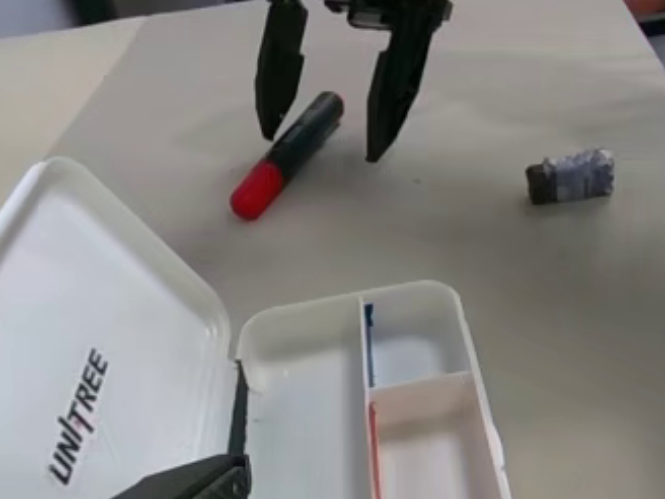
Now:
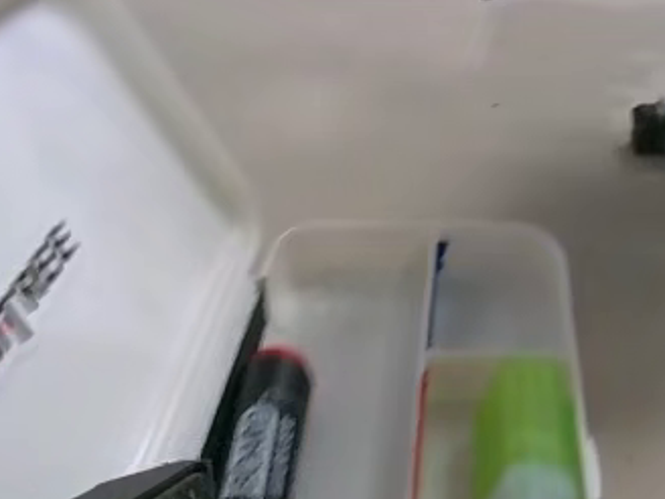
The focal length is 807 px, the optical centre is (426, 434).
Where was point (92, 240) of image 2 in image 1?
[116, 358]
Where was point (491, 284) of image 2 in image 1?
[413, 332]
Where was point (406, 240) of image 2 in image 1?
[342, 308]
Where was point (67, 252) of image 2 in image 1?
[102, 369]
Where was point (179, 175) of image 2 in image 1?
[167, 295]
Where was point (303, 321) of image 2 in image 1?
[273, 383]
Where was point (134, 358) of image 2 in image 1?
[161, 432]
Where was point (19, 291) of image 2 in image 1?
[79, 400]
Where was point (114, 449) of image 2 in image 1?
out of view
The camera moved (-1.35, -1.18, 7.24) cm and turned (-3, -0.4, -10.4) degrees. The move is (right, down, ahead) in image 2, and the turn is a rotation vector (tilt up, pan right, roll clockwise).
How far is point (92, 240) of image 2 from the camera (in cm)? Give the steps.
In image 1: (116, 358)
Lens distortion: small
Corrected for the turn = (116, 358) rotated by (3, 0.4, 10.4) degrees = (143, 261)
Disparity in x = 143 - 92 = 51 px
Pixels from centre = 143 - 426 = -283 px
Depth = (focal length * move right - pixels from centre * move ahead) / disparity = (807 * (-1.35) - (-283) * 7.24) / 51 = (-1089.45 - (-2048.92)) / 51 = 959.47 / 51 = 18.8 cm
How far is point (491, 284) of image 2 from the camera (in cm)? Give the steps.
In image 1: (413, 332)
Lens distortion: small
Corrected for the turn = (413, 332) rotated by (3, 0.4, 10.4) degrees = (441, 289)
Disparity in x = 441 - 491 = -50 px
Pixels from centre = 441 - 426 = 15 px
Depth = (focal length * move right - pixels from centre * move ahead) / disparity = (807 * (-1.35) - 15 * 7.24) / (-50) = (-1089.45 - 108.6) / (-50) = -1198.05 / (-50) = 24.0 cm
